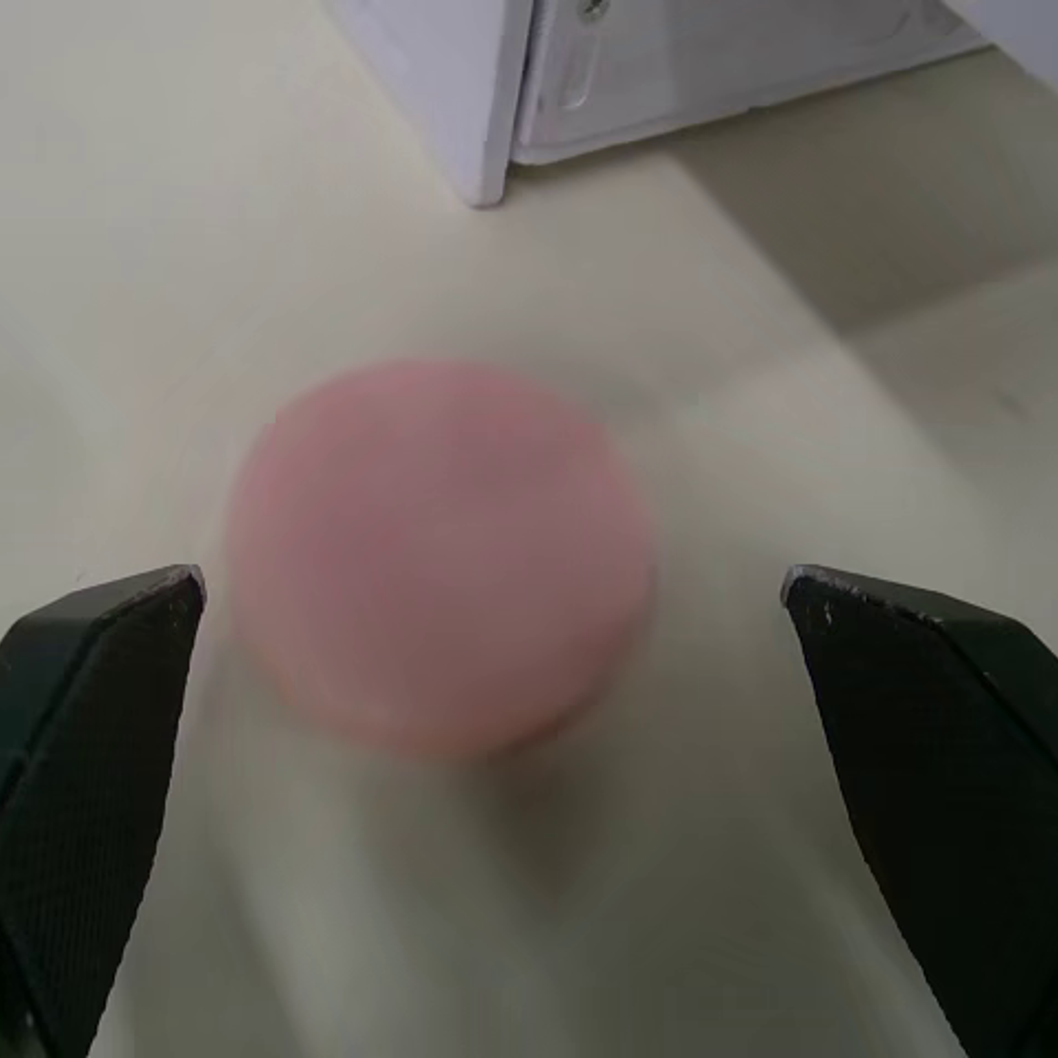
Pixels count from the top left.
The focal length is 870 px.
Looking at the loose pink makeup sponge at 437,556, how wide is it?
Roughly 5.3cm.
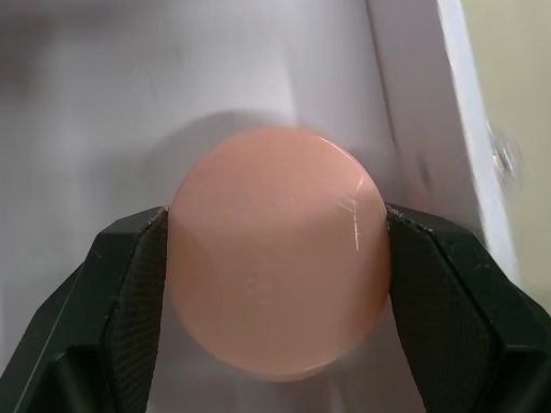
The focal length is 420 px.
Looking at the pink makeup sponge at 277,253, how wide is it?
Roughly 4.6cm.
